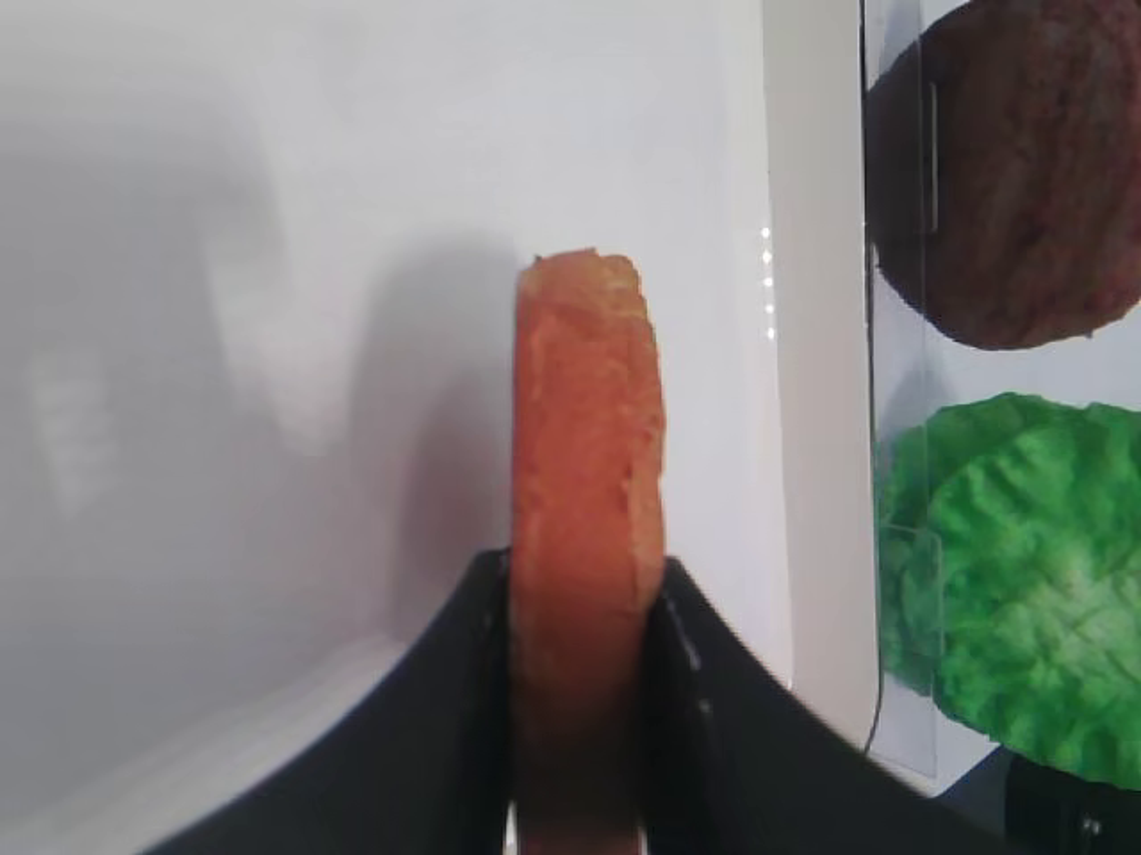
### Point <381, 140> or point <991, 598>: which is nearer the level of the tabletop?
point <381, 140>

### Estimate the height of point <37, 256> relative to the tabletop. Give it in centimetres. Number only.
0.0

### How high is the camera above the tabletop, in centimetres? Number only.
16.2

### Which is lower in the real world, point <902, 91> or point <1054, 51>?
point <902, 91>

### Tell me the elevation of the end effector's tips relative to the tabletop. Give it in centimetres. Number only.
7.0

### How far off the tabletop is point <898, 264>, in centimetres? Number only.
1.7

